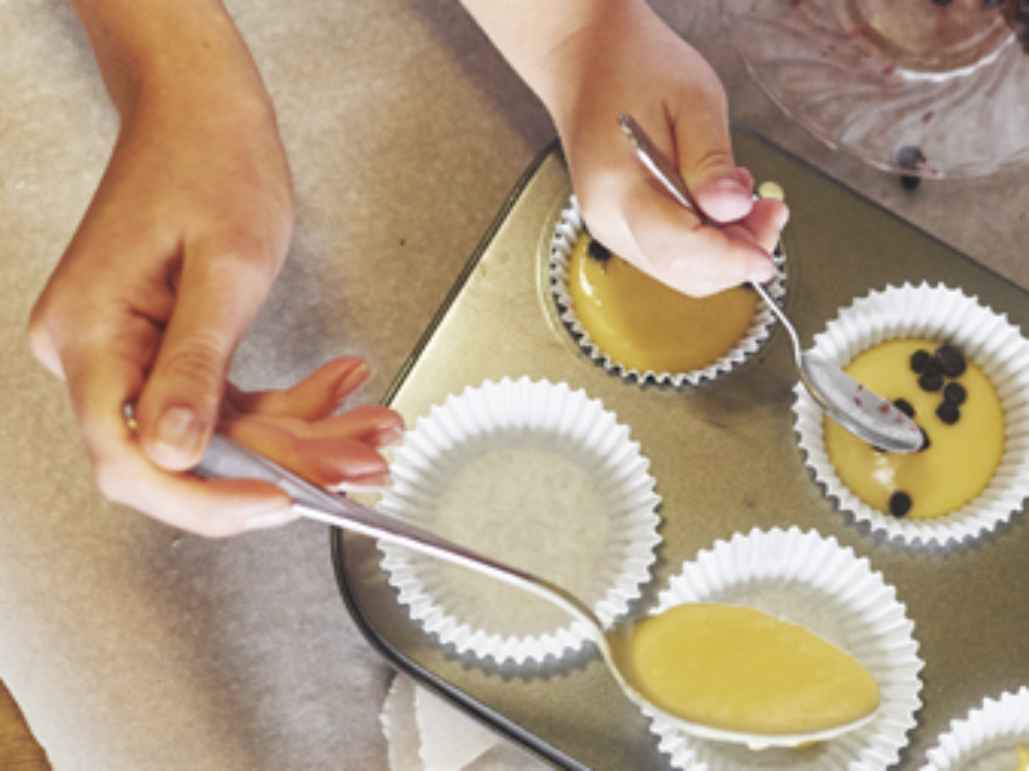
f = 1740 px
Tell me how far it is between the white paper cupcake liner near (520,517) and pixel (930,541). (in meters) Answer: 0.113 m
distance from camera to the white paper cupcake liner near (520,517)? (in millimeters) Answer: 480 mm
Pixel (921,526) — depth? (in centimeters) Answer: 46.8 cm
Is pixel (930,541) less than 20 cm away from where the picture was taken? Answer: no
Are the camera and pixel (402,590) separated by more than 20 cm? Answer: yes
